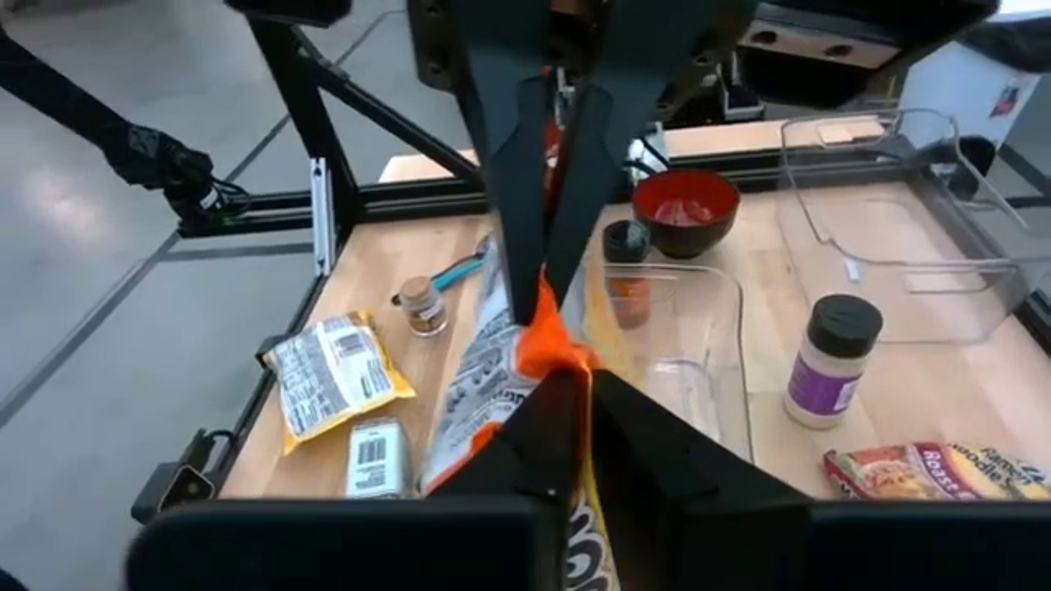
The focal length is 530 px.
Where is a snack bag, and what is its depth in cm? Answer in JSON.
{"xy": [917, 470], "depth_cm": 35.0}
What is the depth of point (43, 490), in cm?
153.0
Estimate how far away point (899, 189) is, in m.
0.636
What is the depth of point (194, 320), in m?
2.015
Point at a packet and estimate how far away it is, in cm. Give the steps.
Position in the image: (340, 378)
Edge pixels: (279, 398), (385, 350)
Span in pixels = √((385 - 279)² + (398 - 350)²) = 116 px
Physical span ≈ 10.7 cm
Distance from the camera = focal length · physical span / span in pixels = 530 · 10.7 / 116 = 48.9 cm
